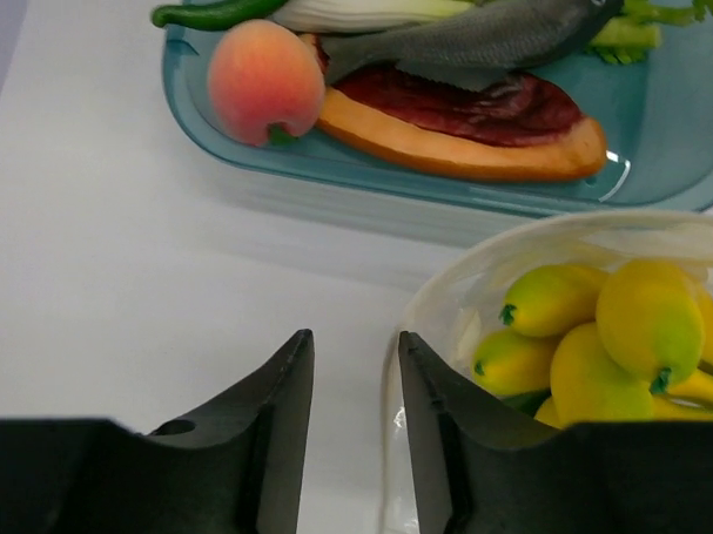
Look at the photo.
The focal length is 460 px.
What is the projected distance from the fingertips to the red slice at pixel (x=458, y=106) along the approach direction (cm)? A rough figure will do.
Approx. 23 centimeters.
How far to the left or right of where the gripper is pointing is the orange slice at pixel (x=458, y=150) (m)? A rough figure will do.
Something like 0.07 meters to the right.
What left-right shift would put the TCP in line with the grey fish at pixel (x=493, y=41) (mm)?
About 87 millimeters to the right.
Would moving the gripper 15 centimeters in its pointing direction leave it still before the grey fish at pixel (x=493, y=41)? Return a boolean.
True
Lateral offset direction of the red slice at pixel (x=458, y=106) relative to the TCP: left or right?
Easy: right.
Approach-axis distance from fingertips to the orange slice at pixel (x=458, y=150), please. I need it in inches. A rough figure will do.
About 8 inches along the axis.
